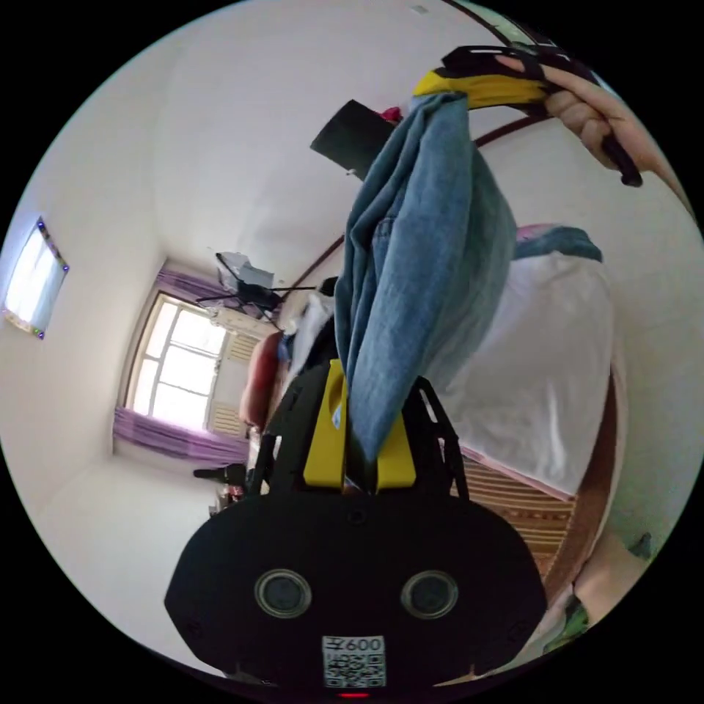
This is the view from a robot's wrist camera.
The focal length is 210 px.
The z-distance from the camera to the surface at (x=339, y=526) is 4 centimeters.
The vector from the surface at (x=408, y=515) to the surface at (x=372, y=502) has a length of 1 centimeter.
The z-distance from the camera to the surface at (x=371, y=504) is 5 centimeters.
